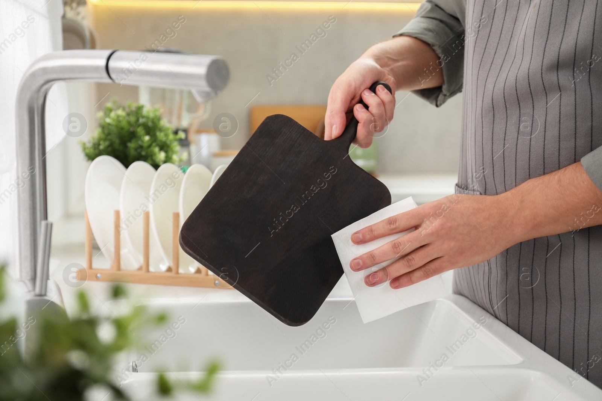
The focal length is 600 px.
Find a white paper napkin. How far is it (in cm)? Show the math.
Position in the image: (383, 291)
Endpoints: (359, 220), (400, 309)
Size in the image = sqrt((400 - 359)^2 + (309 - 220)^2) = 98 px
Actual size ≈ 11.8 cm
Distance from the camera = focal length * actual size / size in the image = 600 * 11.8 / 98 = 72.2 cm
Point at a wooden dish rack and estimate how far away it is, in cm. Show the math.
Position in the image: (143, 269)
Endpoints: (85, 249), (231, 286)
Size in the image = sqrt((231 - 85)^2 + (286 - 249)^2) = 151 px
Actual size ≈ 27.1 cm
Distance from the camera = focal length * actual size / size in the image = 600 * 27.1 / 151 = 107.7 cm
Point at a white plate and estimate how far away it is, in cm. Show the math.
Position in the image: (106, 206)
Endpoints: (99, 157), (123, 268)
Size in the image = sqrt((123 - 99)^2 + (268 - 157)^2) = 114 px
Actual size ≈ 21.9 cm
Distance from the camera = focal length * actual size / size in the image = 600 * 21.9 / 114 = 115.3 cm
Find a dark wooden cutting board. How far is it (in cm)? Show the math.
Position in the image: (282, 216)
Endpoints: (239, 289), (376, 82)
Size in the image = sqrt((376 - 239)^2 + (289 - 82)^2) = 248 px
Actual size ≈ 30.4 cm
Distance from the camera = focal length * actual size / size in the image = 600 * 30.4 / 248 = 73.5 cm
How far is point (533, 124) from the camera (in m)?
0.74
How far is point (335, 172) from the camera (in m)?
0.75
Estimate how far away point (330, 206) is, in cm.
74.0
